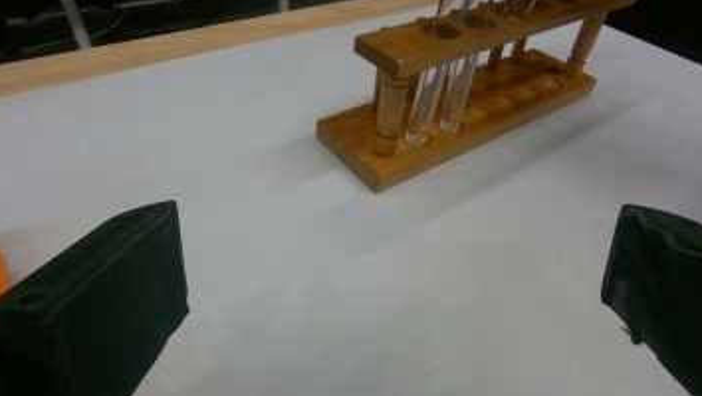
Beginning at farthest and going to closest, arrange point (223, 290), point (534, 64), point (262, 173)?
1. point (534, 64)
2. point (262, 173)
3. point (223, 290)

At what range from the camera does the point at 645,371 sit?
19.2 centimetres

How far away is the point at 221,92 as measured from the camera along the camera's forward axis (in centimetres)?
33.4

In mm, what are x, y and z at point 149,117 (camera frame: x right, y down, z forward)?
(-142, -57, 303)

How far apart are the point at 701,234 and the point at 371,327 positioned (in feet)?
0.485

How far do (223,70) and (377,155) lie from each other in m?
0.174

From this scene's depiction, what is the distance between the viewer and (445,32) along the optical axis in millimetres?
233

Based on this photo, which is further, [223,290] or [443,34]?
[443,34]

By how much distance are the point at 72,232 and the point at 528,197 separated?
0.864 ft

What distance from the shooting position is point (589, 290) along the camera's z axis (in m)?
0.222

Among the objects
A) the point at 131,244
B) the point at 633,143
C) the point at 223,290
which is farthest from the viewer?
the point at 633,143

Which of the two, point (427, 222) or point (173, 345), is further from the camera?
point (427, 222)

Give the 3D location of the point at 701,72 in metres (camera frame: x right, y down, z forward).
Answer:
(0.347, -0.125, 0.423)

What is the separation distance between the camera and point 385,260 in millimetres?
227

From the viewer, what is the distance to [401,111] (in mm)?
246

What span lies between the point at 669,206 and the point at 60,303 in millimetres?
327

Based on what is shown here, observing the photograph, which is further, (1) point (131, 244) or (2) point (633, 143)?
(2) point (633, 143)

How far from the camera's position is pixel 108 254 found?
6.7 cm

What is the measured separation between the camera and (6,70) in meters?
0.372

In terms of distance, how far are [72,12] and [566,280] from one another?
166.9 cm

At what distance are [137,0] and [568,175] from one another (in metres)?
2.124

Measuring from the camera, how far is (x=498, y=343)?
0.197 meters

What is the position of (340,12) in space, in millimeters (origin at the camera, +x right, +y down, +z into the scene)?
(-13, -221, 515)
